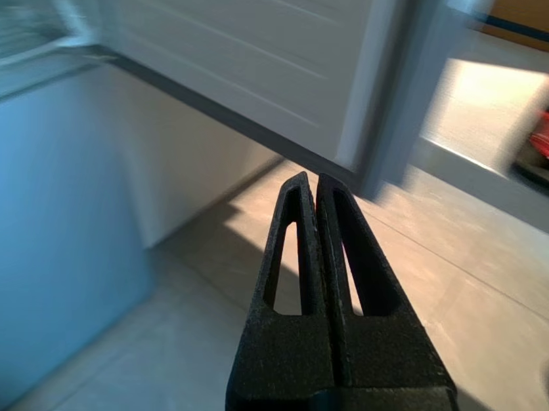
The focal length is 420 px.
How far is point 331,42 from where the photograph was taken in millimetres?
375

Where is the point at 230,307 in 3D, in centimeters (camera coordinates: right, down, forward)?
(-13.1, 30.3, 127.3)

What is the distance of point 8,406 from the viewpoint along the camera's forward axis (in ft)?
3.337

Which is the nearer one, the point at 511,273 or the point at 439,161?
the point at 439,161

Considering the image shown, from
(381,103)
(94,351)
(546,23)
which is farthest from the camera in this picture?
(94,351)

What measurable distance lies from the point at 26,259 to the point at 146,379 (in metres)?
0.469

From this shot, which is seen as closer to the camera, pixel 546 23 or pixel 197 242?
pixel 546 23

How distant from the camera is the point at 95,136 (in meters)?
0.819

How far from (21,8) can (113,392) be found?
891 millimetres

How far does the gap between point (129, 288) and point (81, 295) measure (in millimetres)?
160

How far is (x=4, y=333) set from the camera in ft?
2.920

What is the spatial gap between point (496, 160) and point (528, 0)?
0.375 metres

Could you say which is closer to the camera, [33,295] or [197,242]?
[33,295]

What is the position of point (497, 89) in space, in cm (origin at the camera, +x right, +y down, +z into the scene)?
(31.1, -16.2, 58.4)

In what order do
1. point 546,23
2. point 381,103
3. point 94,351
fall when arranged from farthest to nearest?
point 94,351
point 546,23
point 381,103

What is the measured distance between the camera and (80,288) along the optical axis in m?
1.003

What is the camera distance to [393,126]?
0.399 meters

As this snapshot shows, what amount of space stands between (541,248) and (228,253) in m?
1.145

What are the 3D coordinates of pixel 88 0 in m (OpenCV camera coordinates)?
(-0.253, -0.279, 0.572)

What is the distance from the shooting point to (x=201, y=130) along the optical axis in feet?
3.884

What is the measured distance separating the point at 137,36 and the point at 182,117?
542mm

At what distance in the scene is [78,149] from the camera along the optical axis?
802mm

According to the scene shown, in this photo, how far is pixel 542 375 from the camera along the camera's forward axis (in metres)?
1.221
